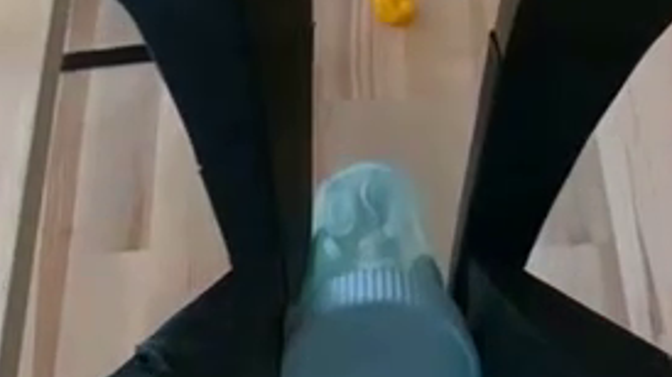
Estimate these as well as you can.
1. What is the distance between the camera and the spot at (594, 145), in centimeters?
Roughly 38.1 centimeters from the viewpoint.
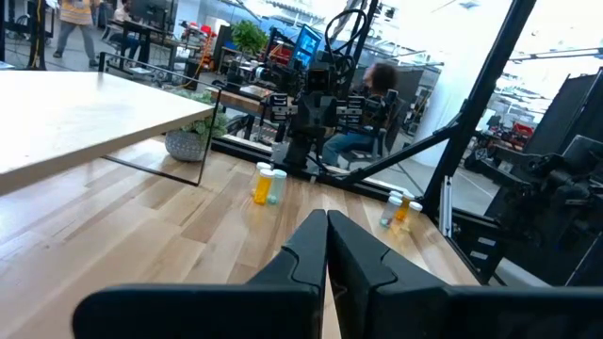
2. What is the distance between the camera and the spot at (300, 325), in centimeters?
Roughly 3.5 centimeters from the viewpoint.
